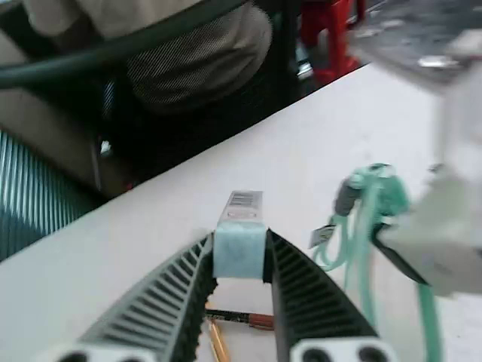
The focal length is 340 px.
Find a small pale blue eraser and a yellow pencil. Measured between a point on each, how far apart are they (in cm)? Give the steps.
Small pale blue eraser: pixel (239, 253), depth ≈ 12.0 cm
Yellow pencil: pixel (217, 343), depth ≈ 39.6 cm
Offset in the image plane ≈ 16.4 cm
Depth offset = 39.6 − 12.0 = 27.6 cm
Straight-line distance = √(offset in the image plane² + depth offset²) = √(16.4² + 27.6²) = 32.1 cm
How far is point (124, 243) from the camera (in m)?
0.53
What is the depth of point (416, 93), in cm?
48.2
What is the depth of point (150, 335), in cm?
8.3
